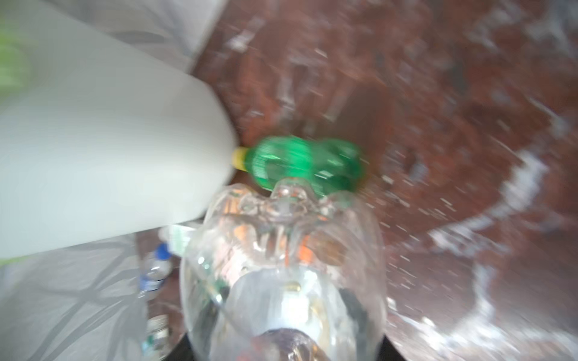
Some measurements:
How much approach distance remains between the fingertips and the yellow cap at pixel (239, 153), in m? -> 0.198 m
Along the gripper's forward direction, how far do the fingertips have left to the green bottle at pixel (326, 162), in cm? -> 10.6 cm
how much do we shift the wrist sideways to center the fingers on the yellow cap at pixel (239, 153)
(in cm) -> 5.3 cm left
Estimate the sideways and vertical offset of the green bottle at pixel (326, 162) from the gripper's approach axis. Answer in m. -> 0.041 m right, 0.021 m up
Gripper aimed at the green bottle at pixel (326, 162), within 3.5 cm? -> no
